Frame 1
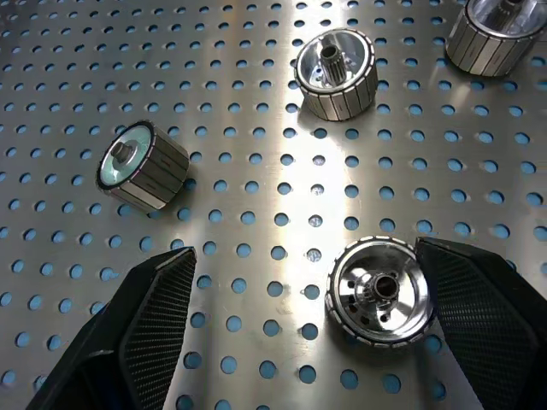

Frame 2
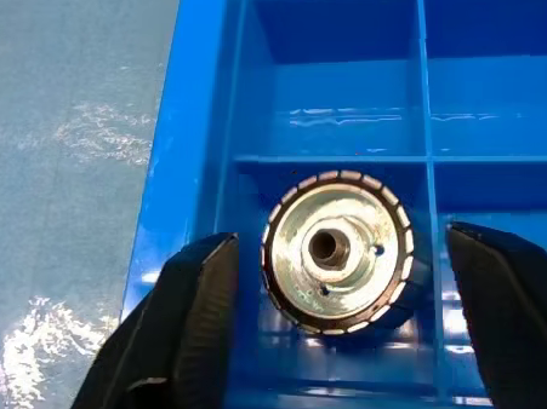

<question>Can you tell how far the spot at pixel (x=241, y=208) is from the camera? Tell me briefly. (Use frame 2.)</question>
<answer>Approximately 5.1 inches.</answer>
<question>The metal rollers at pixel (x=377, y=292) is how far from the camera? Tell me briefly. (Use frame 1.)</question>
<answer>4.3 inches, roughly.</answer>
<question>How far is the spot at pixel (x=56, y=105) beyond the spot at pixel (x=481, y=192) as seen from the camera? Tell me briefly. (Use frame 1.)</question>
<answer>Depth difference is 2.2 inches.</answer>
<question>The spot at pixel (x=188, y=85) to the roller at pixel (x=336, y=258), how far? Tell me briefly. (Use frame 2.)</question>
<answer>My estimate is 2.2 inches.</answer>
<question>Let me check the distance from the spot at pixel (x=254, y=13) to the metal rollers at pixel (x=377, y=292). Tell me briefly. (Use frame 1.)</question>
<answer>Around 6.8 inches.</answer>
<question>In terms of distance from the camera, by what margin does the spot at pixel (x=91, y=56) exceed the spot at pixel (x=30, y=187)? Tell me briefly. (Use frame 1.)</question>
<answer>1.2 inches more distance.</answer>
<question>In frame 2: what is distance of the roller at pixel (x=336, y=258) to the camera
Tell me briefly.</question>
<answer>It's roughly 4.5 inches from the lens.</answer>
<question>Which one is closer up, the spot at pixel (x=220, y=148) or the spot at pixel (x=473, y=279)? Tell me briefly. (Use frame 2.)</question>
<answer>The spot at pixel (x=473, y=279) is closest.</answer>
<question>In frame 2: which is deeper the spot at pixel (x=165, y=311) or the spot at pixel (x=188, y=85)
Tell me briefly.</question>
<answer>That would be the spot at pixel (x=188, y=85).</answer>
